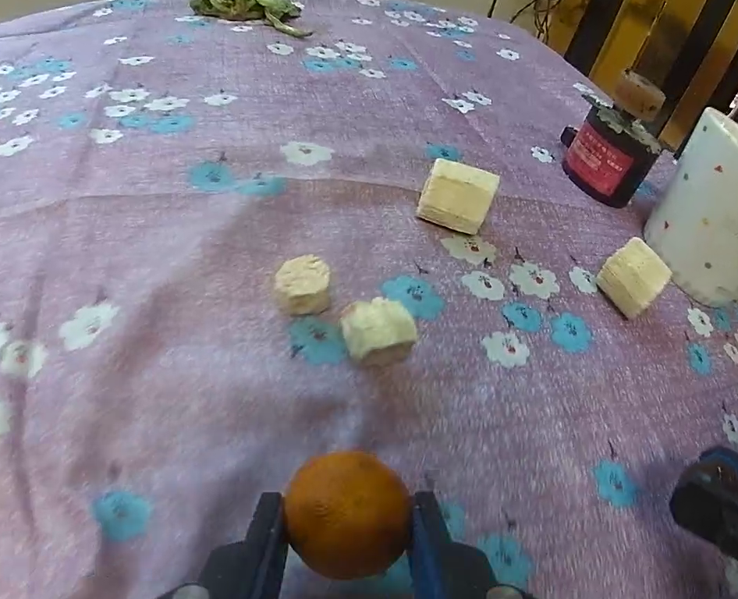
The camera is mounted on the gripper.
I need the depth offset of the surface at <665, 437> relative to the surface at <54, 397>, please.
4.9 centimeters.
Taking 7.2 centimeters as the threshold, is the surface at <182, 458> beyond it from the camera?
Yes.
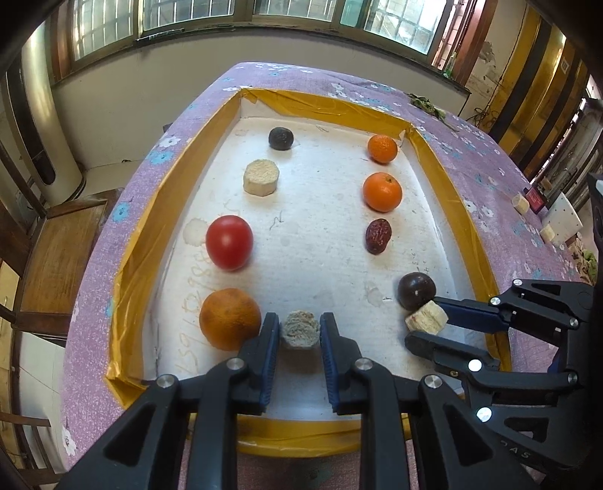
I need the depth offset of the surface at <408, 124> relative to the surface at <454, 380>, please.
12.5 centimeters.
Taking 20 centimeters as the threshold, is the surface at <178, 336> beyond it from the camera?
No.
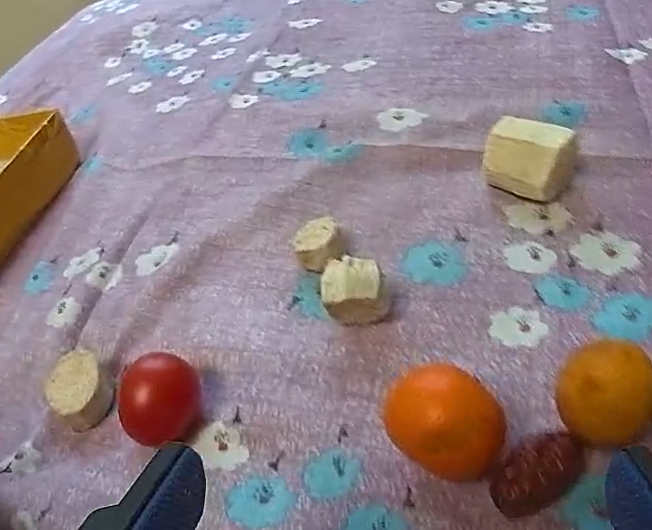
Taking 20 centimeters as the threshold, is the surface at <158, 149> beyond it from the camera?
Yes.
